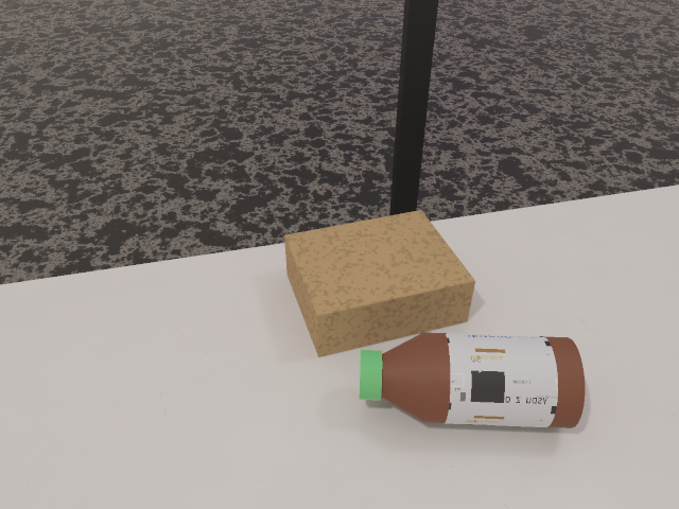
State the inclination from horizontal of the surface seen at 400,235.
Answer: 0°
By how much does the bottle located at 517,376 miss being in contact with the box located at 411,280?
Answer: 3 centimetres
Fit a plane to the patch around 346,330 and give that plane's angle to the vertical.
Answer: 0°
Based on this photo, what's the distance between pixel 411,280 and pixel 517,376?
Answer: 10 centimetres
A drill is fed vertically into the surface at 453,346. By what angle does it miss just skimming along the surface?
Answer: 86°
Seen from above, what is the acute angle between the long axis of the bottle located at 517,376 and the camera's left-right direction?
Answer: 2°
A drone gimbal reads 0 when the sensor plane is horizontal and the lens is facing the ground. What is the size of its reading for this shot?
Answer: 51°
